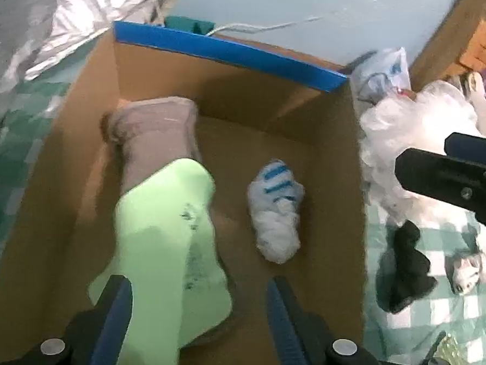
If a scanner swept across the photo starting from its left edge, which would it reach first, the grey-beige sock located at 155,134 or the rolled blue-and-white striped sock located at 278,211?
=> the grey-beige sock
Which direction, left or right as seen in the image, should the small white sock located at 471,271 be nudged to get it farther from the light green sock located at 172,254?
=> right
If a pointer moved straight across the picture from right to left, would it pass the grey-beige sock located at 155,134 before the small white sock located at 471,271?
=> no
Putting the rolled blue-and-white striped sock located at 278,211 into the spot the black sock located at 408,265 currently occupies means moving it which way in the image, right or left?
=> right
